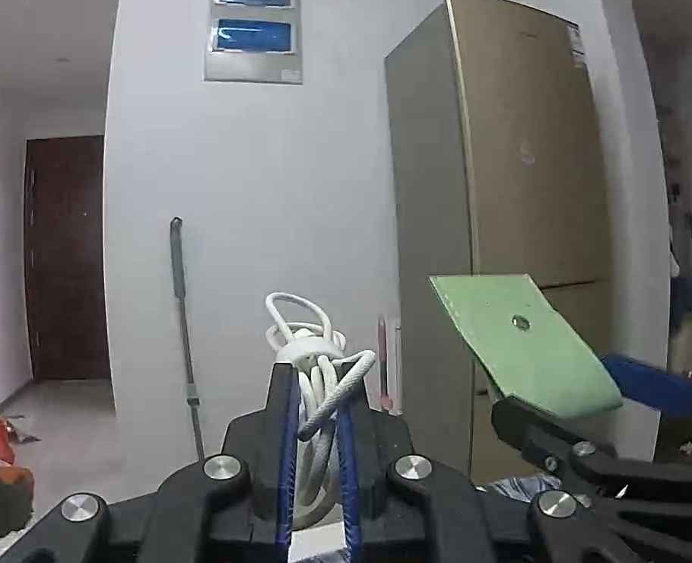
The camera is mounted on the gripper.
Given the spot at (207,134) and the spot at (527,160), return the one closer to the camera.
spot at (527,160)
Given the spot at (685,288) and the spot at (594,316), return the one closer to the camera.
spot at (594,316)
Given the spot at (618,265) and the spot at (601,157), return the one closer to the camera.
spot at (601,157)
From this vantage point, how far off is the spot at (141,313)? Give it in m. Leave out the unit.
1.33
